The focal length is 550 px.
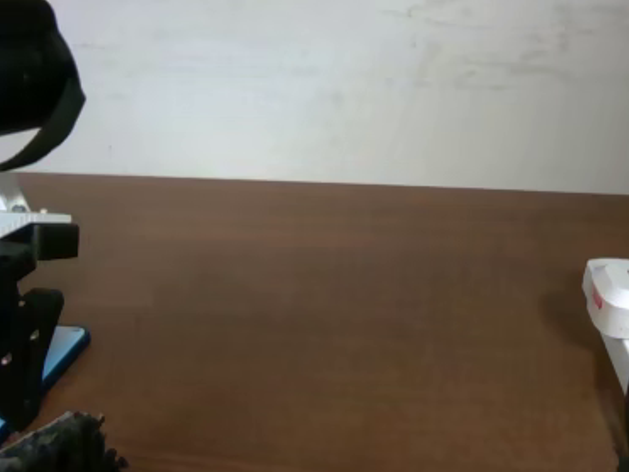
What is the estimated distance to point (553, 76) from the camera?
1.776 ft

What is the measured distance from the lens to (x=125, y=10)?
0.59m

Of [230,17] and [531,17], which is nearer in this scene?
[531,17]

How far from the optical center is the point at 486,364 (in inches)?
13.96

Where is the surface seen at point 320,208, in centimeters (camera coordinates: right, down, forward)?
(0.8, -2.8, 57.9)

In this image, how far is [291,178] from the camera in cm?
64.7

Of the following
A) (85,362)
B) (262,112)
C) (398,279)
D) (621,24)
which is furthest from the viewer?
(262,112)

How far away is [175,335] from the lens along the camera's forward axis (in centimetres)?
40.1

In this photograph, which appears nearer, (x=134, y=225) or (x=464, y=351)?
(x=464, y=351)

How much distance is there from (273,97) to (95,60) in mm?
196

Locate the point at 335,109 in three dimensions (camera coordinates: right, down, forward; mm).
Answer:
(24, -137, 598)

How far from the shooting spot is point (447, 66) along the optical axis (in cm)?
55.6

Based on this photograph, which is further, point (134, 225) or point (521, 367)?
point (134, 225)

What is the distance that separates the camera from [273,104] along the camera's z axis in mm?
608

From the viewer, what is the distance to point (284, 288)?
45.0cm

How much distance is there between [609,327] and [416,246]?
0.634 feet

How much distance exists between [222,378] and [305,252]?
16.8 cm

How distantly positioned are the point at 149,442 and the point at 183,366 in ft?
0.21

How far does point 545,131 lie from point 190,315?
40.8cm

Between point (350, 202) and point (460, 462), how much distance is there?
1.127 feet

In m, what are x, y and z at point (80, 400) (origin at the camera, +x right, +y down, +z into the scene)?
(-0.142, 0.101, 0.349)

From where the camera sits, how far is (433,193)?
1.985 feet

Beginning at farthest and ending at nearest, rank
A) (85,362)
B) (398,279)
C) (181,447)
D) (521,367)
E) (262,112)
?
1. (262,112)
2. (398,279)
3. (85,362)
4. (521,367)
5. (181,447)
